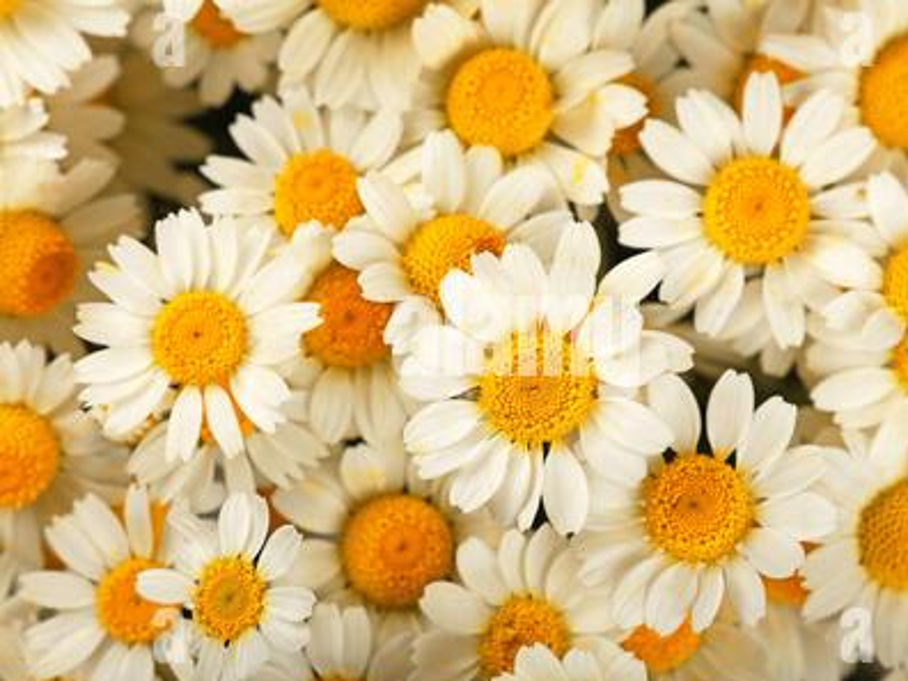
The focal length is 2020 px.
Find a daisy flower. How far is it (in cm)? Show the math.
Position in the image: (537, 381)
Opposite edges: (464, 510), (597, 237)
Size in the image = sqrt((597 - 464)^2 + (510 - 237)^2) = 304 px
Real size ≈ 2.5 cm
Distance from the camera = focal length * real size / size in the image = 2020 * 2.5 / 304 = 16.6 cm
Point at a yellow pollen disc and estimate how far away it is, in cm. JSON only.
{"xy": [537, 388], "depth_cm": 16.7}
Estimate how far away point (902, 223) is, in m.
0.18
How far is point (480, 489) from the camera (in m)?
0.17
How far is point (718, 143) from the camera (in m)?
0.18
